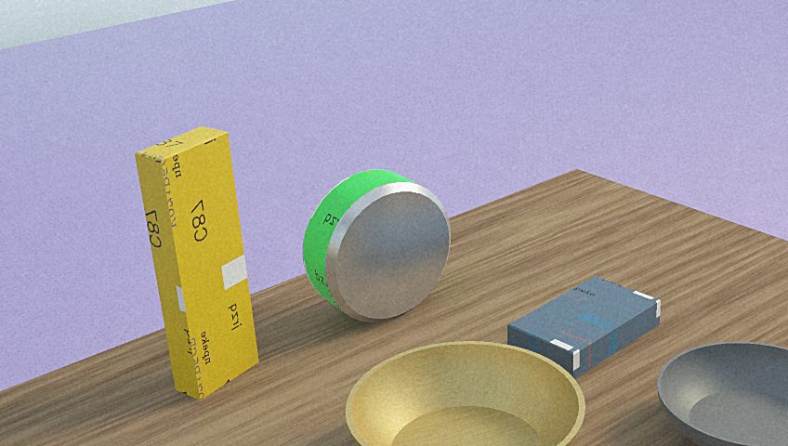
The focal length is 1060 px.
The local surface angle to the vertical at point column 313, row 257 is 7°.
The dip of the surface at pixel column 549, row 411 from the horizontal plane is 53°.
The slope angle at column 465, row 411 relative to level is 0°.
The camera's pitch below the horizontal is 24°.
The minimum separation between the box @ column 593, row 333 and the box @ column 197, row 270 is 5.4 inches.
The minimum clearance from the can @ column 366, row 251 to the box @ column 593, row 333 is 2.5 inches.
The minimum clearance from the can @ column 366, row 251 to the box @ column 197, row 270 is 1.7 inches.
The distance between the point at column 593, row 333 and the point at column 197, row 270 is 8.2 inches.
